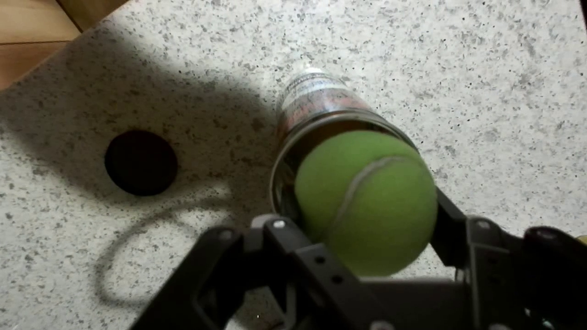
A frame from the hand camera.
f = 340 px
- Estimate the flat black disc at (141,162)'s real width, not how big it looks in the image. Round it.
- Around 8 cm
- Depth-wise, the flat black disc at (141,162) or the tennis ball at (366,197): which comes first?
- The tennis ball
